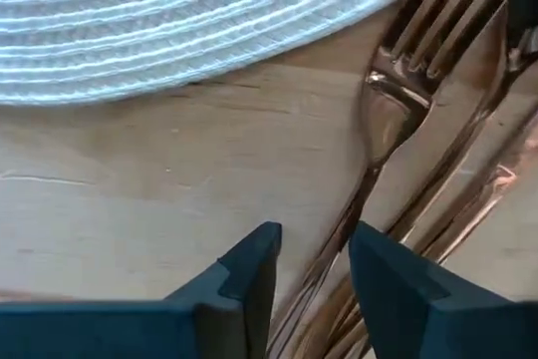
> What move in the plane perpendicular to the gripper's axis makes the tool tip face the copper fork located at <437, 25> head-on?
2.9 centimeters to the right and 6.4 centimeters up
